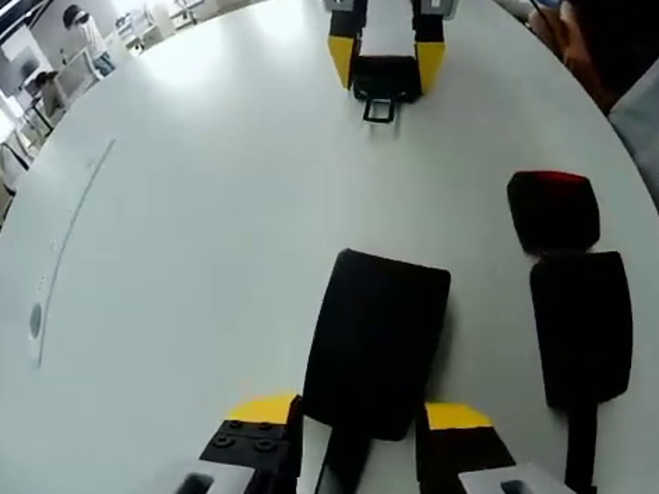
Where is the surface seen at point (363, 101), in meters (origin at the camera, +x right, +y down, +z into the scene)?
(0.026, -0.118, 0.217)

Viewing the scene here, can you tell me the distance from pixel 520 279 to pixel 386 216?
0.281ft

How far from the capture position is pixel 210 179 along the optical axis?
0.688ft

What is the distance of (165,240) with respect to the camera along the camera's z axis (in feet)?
0.632

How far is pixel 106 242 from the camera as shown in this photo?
20.9 centimetres

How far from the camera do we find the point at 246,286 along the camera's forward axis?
165 millimetres

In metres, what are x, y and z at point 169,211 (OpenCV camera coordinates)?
(-0.125, -0.028, 0.205)

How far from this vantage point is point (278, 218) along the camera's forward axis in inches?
7.14

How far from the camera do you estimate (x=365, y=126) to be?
20.5 centimetres

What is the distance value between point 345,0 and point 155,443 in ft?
1.085

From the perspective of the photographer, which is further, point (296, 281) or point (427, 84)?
point (427, 84)

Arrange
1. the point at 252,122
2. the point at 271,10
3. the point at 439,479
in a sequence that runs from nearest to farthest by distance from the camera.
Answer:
the point at 439,479
the point at 252,122
the point at 271,10

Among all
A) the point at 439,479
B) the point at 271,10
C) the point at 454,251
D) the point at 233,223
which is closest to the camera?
the point at 439,479

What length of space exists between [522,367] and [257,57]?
15.23 inches

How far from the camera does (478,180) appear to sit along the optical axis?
169mm

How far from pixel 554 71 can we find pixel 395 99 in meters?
0.215

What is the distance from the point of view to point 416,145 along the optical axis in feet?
0.620

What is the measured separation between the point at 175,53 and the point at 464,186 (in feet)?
1.727

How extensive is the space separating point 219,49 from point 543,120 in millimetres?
418

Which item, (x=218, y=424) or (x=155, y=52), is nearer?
(x=218, y=424)

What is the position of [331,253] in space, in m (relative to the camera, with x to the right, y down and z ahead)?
(0.001, 0.004, 0.164)

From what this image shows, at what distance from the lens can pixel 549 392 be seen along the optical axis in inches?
3.97

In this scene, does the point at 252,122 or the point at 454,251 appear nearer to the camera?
the point at 454,251
